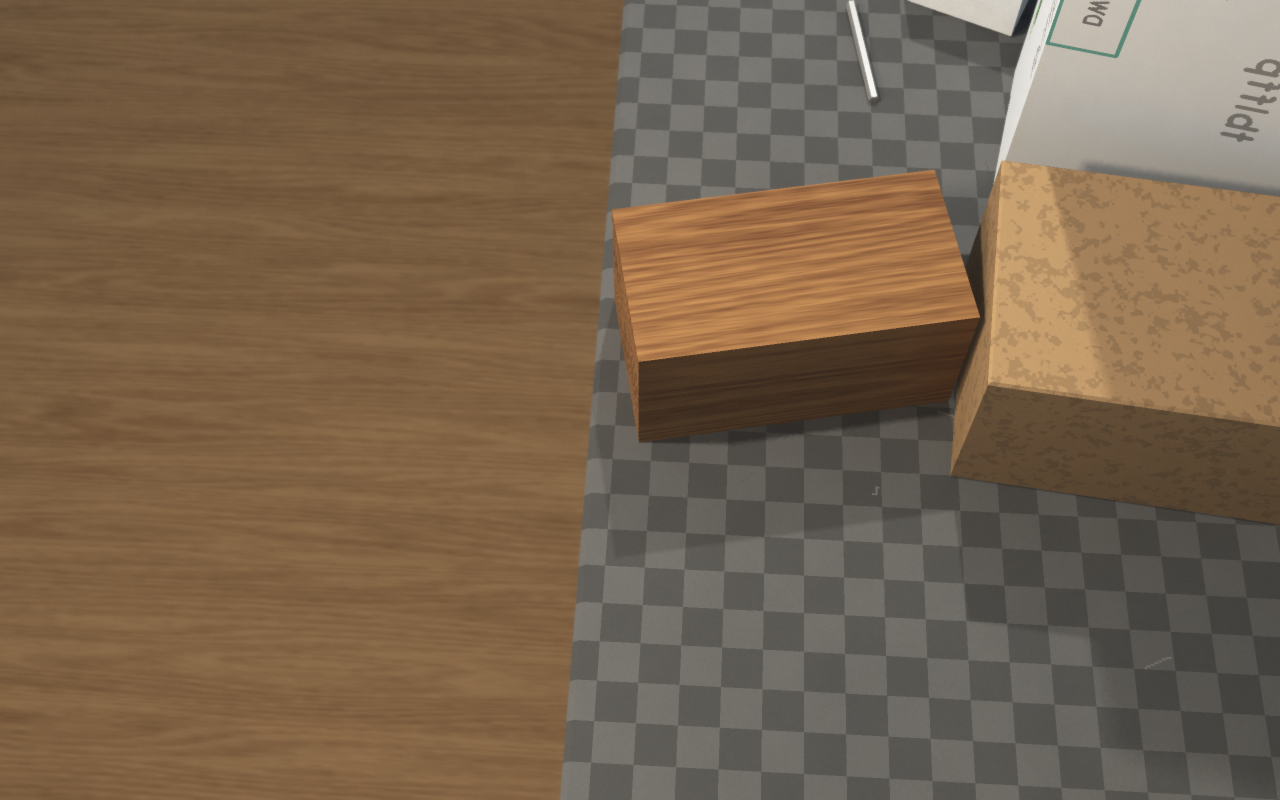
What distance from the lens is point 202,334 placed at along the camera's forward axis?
5.047ft

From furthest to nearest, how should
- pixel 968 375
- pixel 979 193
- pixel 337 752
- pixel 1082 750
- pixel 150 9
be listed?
pixel 150 9, pixel 337 752, pixel 979 193, pixel 968 375, pixel 1082 750

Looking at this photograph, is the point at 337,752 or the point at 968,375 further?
the point at 337,752

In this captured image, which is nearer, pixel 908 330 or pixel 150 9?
pixel 908 330

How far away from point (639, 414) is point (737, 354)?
3.9cm

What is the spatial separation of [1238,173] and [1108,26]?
0.235 ft

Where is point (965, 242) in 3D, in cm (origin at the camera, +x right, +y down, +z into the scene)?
(10.7, -5.2, 48.7)

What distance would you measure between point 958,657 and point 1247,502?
97mm

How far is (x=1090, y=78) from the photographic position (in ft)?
1.414

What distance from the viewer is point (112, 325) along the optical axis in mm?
1544

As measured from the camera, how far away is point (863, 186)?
43.7 cm

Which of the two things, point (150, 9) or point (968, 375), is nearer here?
point (968, 375)

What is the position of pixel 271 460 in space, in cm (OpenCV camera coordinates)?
(-36.6, 6.0, 146.7)

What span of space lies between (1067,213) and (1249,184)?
0.071m

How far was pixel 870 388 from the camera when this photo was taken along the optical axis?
1.453ft

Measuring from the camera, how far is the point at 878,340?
1.372ft

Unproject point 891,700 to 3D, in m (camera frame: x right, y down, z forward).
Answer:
(0.070, 0.084, 0.412)

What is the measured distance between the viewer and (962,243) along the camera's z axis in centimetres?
48.6

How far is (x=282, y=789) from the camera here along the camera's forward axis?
1309mm

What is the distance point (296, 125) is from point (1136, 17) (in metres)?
1.385

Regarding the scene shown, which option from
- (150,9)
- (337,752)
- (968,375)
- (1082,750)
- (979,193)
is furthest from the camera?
(150,9)

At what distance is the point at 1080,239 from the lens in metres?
0.418

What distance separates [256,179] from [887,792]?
137.6 centimetres
